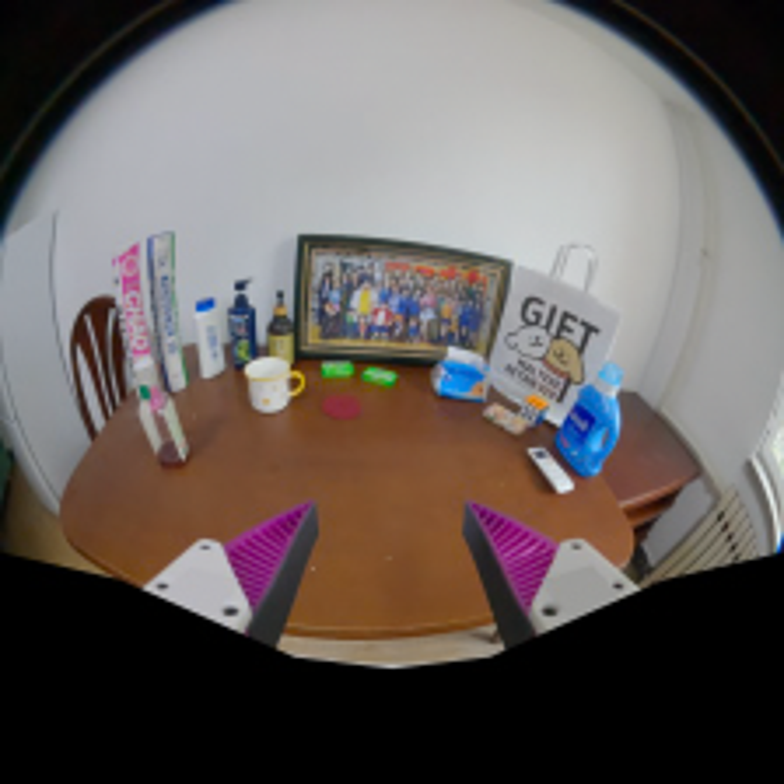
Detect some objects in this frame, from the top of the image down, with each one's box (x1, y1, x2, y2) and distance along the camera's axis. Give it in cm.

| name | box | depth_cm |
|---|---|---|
| framed group photo | [294, 234, 511, 364] | 79.3 |
| white gift bag | [490, 245, 620, 427] | 65.5 |
| dark blue pump bottle | [228, 280, 256, 368] | 65.7 |
| blue tissue pack | [430, 350, 490, 402] | 75.2 |
| white mug | [245, 357, 304, 413] | 56.8 |
| green small box | [322, 360, 354, 378] | 76.3 |
| blue detergent bottle | [556, 364, 623, 476] | 53.7 |
| green small box | [360, 368, 399, 385] | 75.8 |
| red round coaster | [322, 396, 360, 420] | 66.4 |
| white remote control | [528, 448, 574, 494] | 59.4 |

